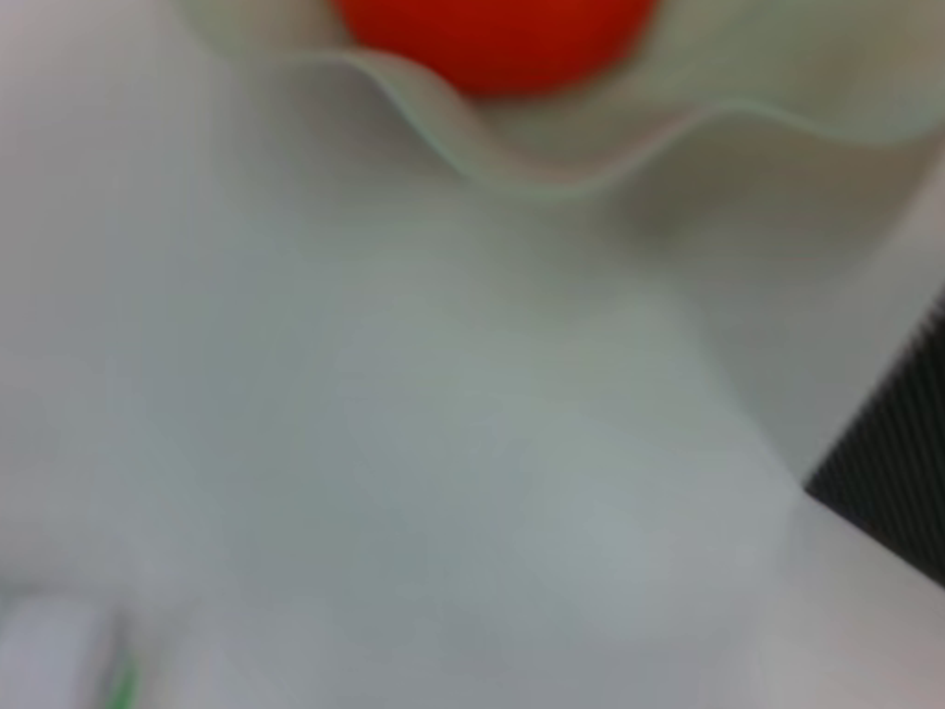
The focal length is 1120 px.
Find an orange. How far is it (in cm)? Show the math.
Pixel: (511, 17)
Edge pixels: (344, 18), (650, 18)
Size in the image = 650 − 344 = 306 px
Real size ≈ 6.9 cm
Depth = focal length × real size ÷ size in the image = 1120 × 6.9 ÷ 306 = 25.3 cm
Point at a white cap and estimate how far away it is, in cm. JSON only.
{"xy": [56, 693], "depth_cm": 20.3}
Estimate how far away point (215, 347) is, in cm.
26.5
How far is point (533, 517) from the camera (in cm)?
24.6
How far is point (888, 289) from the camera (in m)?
0.257
